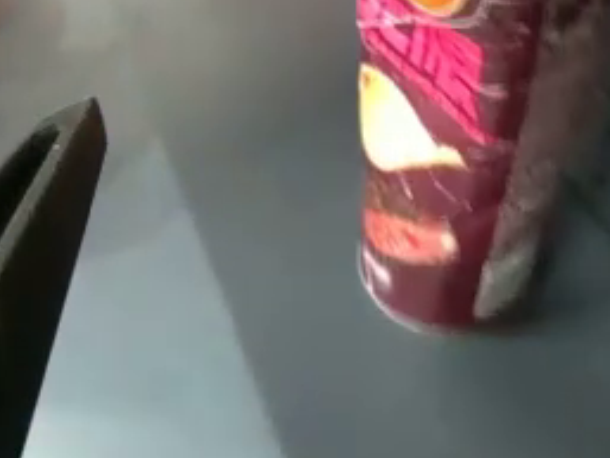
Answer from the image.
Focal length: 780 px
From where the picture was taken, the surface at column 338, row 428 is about 11.2 in away.
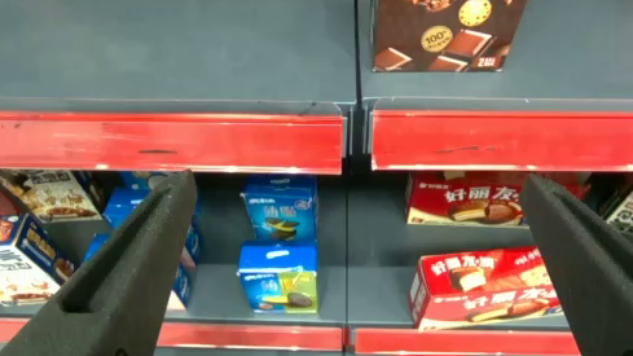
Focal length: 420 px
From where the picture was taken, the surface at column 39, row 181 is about 24.4 in away.
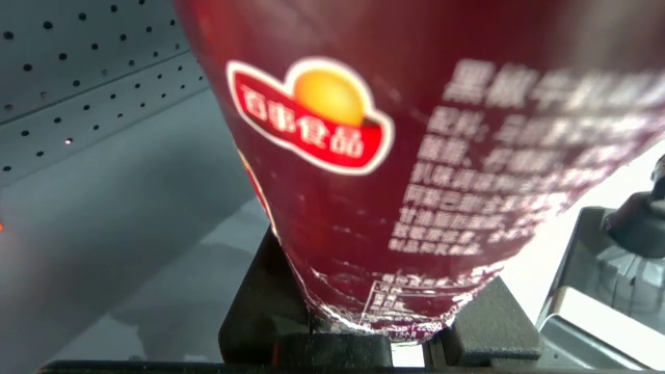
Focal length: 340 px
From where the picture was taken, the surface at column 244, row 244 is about 11.5 in away.
